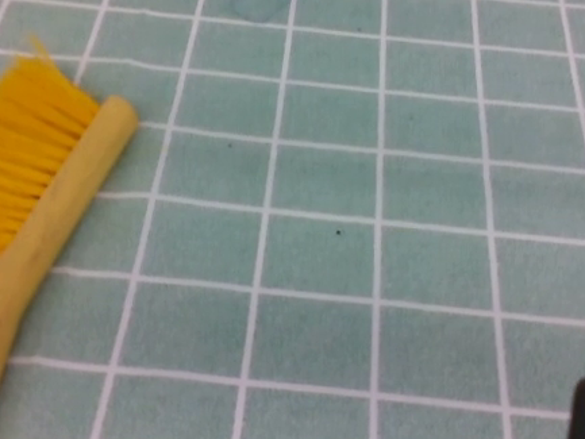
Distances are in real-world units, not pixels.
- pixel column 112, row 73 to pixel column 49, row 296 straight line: 13 cm
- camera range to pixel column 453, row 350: 32 cm
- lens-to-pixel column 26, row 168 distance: 34 cm
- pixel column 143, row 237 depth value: 34 cm
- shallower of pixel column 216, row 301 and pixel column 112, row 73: pixel column 216, row 301
